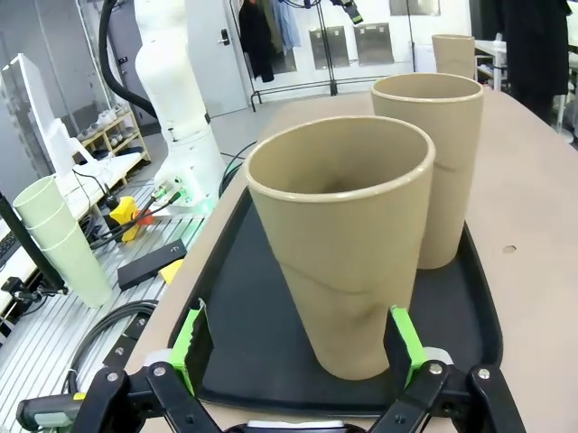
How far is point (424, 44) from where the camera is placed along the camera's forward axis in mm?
3640

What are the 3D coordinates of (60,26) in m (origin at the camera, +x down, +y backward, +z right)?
(-1.777, -2.003, -2.106)

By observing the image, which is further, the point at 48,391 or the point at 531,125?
the point at 531,125

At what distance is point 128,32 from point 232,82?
172.1 cm

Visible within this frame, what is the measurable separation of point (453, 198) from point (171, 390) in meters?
0.224

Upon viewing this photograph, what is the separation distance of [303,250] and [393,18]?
439.7 centimetres

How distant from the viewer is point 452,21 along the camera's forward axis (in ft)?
11.209

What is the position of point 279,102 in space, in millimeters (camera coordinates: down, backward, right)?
(-1589, -4077, -194)

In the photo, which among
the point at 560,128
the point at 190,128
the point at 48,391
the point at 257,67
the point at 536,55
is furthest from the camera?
the point at 257,67

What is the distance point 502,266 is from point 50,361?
0.682 meters

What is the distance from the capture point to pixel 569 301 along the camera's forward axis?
8.24 inches

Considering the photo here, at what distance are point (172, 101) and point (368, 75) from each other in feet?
12.993

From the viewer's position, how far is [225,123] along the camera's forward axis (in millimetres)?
3801

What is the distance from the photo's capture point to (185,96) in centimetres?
61.4

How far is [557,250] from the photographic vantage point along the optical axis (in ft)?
0.844

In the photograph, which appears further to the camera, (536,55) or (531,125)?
(536,55)

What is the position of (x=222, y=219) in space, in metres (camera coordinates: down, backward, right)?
(-0.006, -0.413, -0.092)

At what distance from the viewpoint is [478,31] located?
325.6cm

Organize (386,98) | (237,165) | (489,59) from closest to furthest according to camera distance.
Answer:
(386,98), (237,165), (489,59)

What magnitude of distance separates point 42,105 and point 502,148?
1072mm

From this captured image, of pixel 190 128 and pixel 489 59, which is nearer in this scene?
pixel 190 128

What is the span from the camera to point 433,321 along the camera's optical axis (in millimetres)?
234

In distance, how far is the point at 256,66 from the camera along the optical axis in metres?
3.734
